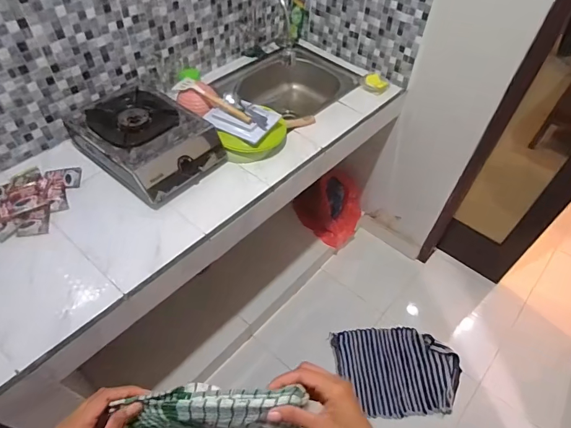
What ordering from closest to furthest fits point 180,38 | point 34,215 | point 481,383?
1. point 34,215
2. point 180,38
3. point 481,383

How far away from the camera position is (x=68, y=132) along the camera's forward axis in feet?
3.804

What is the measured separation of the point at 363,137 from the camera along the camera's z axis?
1.471 m

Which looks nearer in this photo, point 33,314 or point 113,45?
point 33,314

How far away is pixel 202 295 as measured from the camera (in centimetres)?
158.4

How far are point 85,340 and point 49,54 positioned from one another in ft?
2.422

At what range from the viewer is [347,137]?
1.332 meters

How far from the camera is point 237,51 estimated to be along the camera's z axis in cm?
151.4

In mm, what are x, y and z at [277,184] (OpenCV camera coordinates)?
(-21, -80, 1120)

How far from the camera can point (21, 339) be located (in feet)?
2.559

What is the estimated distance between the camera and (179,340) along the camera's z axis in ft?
5.003

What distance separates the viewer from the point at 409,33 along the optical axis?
4.430 ft

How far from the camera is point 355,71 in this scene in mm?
1538

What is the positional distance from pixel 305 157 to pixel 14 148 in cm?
81.0

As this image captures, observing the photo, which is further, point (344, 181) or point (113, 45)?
point (344, 181)

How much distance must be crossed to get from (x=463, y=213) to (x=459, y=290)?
0.670 meters

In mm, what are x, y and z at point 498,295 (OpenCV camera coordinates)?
(1018, 393, 1771)

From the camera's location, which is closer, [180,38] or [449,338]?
[180,38]

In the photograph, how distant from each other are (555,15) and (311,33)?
843 mm

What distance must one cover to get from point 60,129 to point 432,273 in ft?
5.548

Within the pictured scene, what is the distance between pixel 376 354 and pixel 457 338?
1.186 ft

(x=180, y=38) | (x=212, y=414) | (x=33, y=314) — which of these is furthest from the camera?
(x=180, y=38)

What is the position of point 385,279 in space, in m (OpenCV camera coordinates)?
(0.477, 0.316, 1.784)
